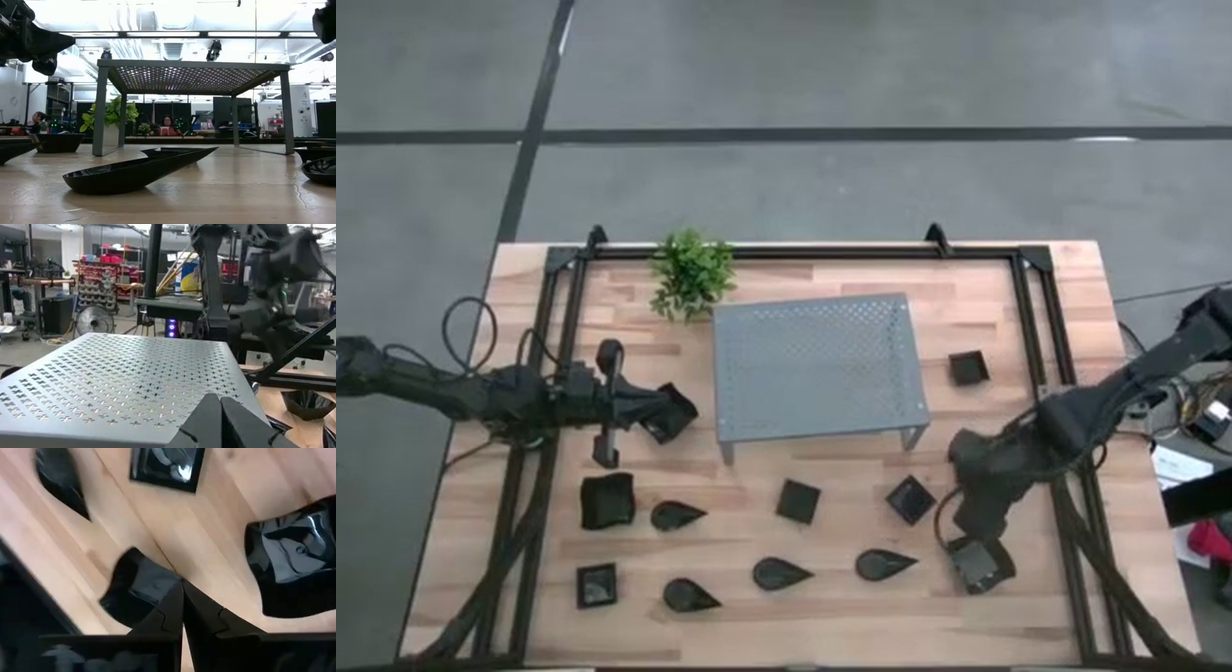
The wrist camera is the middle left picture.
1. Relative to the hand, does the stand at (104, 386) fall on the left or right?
To reach the stand at (104, 386), the hand has to go left.
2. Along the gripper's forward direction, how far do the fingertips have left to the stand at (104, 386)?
The fingertips would draw even with the stand at (104, 386) after a forward move of 0.135 m.
